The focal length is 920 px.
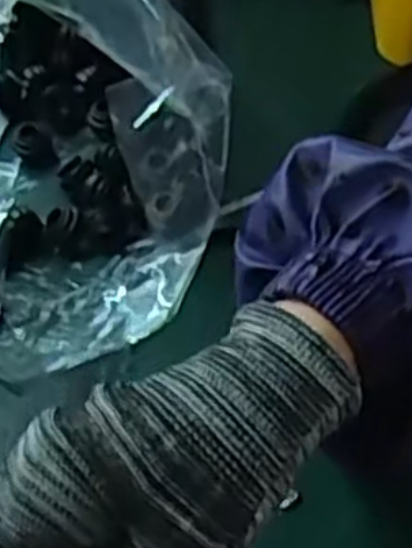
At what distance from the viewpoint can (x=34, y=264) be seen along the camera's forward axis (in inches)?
16.28

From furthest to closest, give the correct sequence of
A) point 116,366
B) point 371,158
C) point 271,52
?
point 271,52, point 116,366, point 371,158

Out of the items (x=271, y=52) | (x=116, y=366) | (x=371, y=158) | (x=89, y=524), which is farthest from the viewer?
(x=271, y=52)

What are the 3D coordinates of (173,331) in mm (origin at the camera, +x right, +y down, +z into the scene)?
(-14, 24, 386)

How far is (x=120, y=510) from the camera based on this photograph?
226 mm

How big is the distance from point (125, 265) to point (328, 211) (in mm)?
153

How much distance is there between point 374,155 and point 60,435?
116 mm

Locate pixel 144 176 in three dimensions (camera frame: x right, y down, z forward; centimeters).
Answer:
(-2.7, -4.2, 42.2)

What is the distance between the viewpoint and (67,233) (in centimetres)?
41.5

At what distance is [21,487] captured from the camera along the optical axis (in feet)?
0.746

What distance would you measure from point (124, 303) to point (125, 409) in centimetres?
16.0

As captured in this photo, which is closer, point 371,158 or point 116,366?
point 371,158

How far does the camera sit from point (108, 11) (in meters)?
0.433

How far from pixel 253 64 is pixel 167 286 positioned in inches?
5.16

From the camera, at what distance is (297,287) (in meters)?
0.259

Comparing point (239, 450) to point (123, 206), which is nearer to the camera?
point (239, 450)

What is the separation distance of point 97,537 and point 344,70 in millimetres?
307

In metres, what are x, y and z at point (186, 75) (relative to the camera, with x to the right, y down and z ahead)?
(-0.008, -0.082, 0.411)

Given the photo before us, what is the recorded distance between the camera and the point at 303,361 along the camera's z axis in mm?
241

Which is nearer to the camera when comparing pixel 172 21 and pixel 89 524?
pixel 89 524

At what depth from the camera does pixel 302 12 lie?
0.495 m

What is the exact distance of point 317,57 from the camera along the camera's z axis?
47.5 centimetres

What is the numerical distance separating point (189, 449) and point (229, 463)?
11mm
